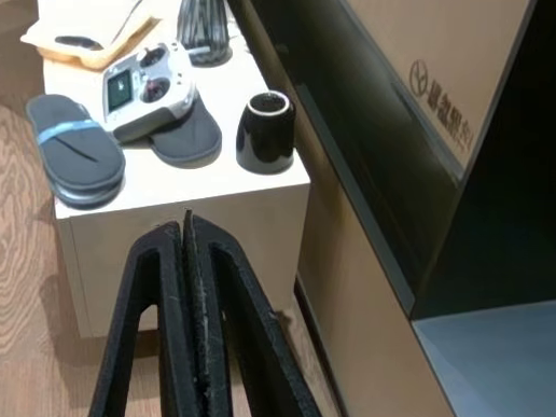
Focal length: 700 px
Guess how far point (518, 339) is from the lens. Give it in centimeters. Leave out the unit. 93.2
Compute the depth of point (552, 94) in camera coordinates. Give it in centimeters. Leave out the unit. 77.0
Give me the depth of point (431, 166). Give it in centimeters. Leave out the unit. 88.7
